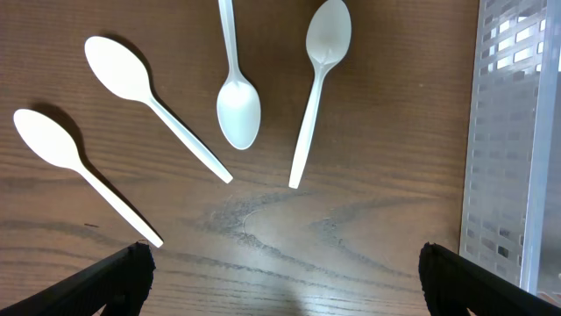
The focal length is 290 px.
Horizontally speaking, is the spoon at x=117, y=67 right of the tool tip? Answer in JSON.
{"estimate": false}
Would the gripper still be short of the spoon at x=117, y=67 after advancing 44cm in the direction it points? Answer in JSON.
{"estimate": false}
